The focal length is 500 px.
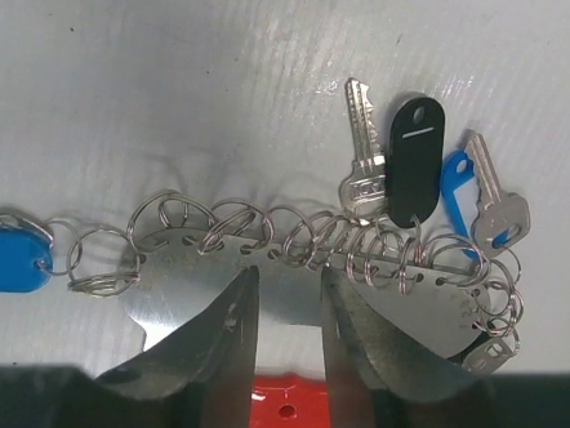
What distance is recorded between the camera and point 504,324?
0.220 meters

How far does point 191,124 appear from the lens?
15.9cm

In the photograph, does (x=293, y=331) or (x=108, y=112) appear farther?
(x=293, y=331)

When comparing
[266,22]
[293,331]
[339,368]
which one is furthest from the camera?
[293,331]

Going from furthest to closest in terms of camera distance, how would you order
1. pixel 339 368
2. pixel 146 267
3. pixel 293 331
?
pixel 293 331, pixel 146 267, pixel 339 368

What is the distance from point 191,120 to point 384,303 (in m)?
0.105

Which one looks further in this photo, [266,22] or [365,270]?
[365,270]

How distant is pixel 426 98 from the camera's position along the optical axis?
16.6 cm

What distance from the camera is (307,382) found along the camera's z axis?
209mm

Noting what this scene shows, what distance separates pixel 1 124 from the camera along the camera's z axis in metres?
0.148

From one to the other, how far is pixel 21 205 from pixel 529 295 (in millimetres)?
202

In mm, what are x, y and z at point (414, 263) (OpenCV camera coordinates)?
(51, 20, 197)

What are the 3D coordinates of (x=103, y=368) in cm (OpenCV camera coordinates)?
(-6.8, 5.8, 18.8)

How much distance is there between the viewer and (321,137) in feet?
0.555

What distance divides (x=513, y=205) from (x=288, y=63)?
10.6 cm

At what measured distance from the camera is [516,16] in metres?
0.165

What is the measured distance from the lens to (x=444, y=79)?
0.169m

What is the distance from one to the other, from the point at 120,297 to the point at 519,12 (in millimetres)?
167

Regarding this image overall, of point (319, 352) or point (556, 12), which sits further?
point (319, 352)

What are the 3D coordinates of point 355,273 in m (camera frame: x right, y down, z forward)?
(0.027, 0.023, 0.193)

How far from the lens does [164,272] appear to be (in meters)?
0.177

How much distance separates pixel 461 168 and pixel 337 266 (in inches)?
2.30

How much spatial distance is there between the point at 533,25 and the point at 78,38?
0.145 m
